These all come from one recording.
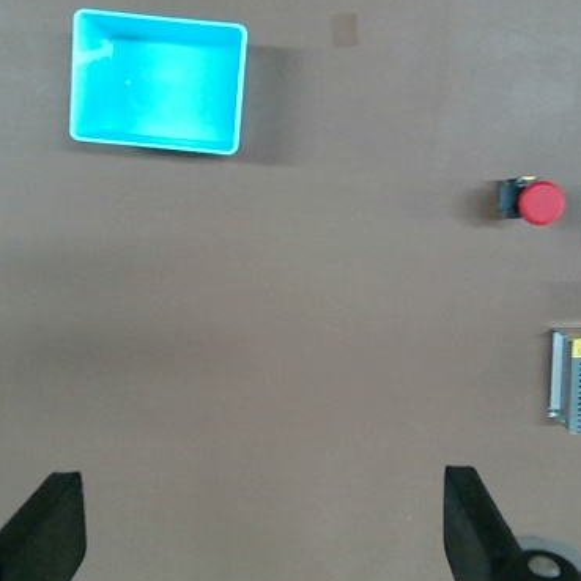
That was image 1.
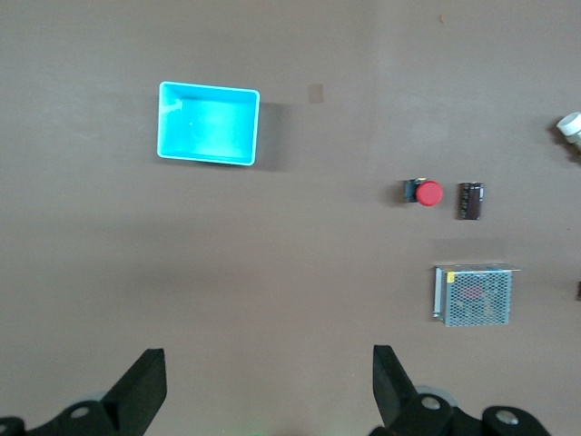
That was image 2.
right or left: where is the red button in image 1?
right
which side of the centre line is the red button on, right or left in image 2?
right
